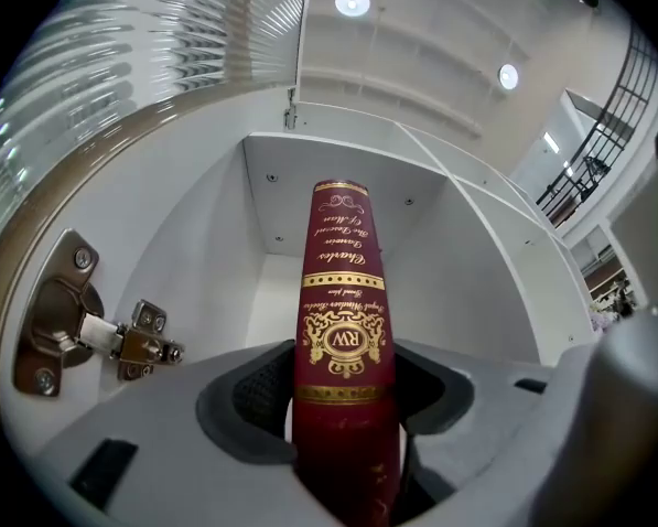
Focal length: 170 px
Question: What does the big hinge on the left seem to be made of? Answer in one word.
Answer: Metal

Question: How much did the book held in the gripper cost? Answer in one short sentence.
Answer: I can't tell the book's price from this photo.

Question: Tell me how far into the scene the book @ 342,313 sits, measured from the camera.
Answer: 8.7 cm.

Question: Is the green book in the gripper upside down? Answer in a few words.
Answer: Yes, but it's dark red, not green.

